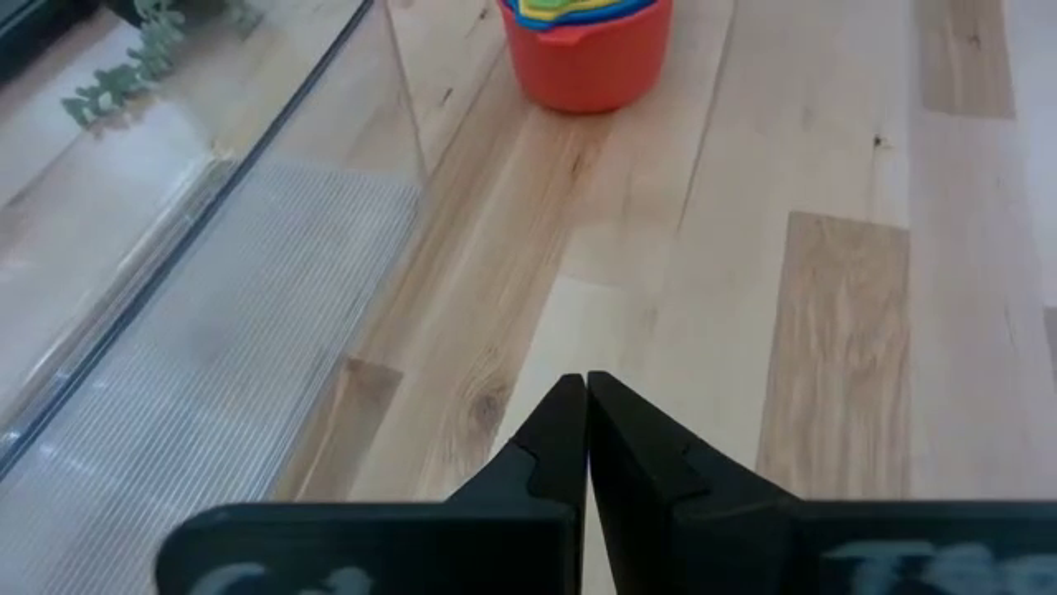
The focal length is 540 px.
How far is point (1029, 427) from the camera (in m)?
0.17
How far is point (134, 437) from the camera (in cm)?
20.5
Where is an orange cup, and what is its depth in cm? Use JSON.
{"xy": [585, 65], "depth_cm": 23.5}
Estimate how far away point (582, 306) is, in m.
0.21
